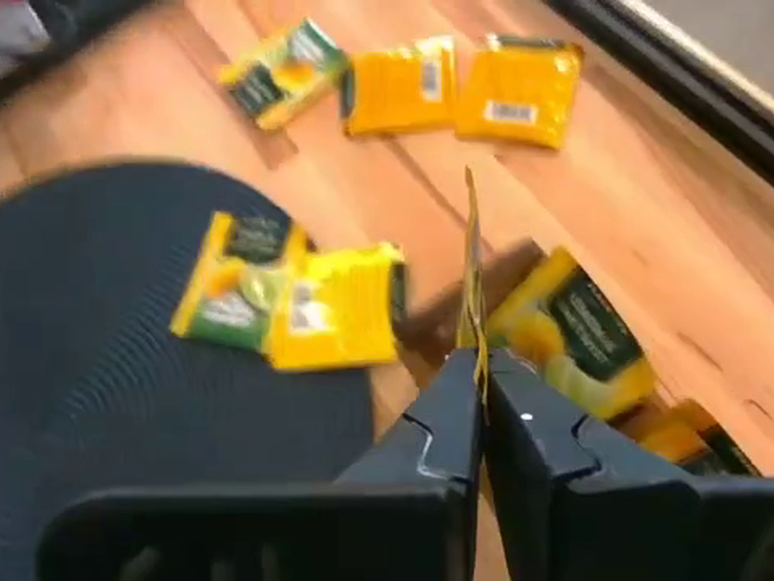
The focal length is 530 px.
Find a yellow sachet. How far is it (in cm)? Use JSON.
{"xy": [526, 70], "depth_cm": 31.7}
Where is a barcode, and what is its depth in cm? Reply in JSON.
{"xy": [500, 112], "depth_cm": 30.9}
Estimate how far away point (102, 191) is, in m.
0.345
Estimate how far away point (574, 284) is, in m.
0.211
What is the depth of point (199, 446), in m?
0.275
